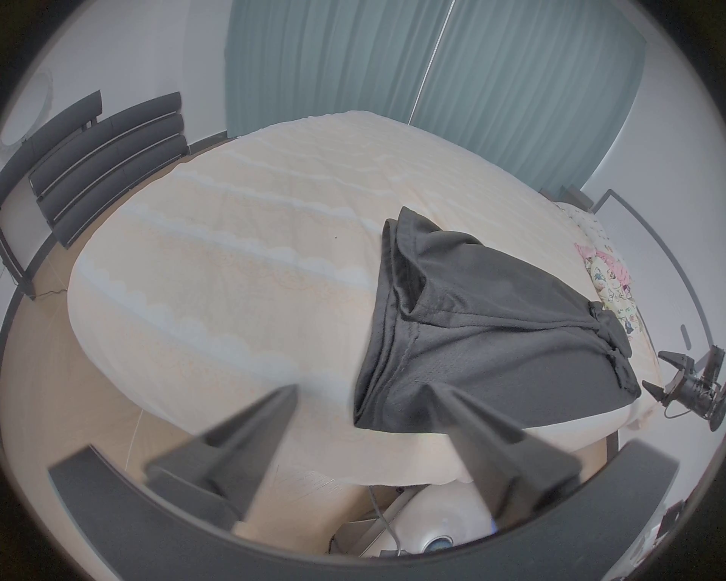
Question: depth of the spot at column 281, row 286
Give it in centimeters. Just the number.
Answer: 12.7

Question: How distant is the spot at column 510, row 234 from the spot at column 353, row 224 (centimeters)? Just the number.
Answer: 30.2

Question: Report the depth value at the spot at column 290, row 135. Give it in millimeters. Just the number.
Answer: 332

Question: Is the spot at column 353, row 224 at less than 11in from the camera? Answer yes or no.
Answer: Yes.

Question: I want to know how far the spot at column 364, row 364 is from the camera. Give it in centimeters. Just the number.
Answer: 11.1

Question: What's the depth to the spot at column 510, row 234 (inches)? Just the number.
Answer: 11.8

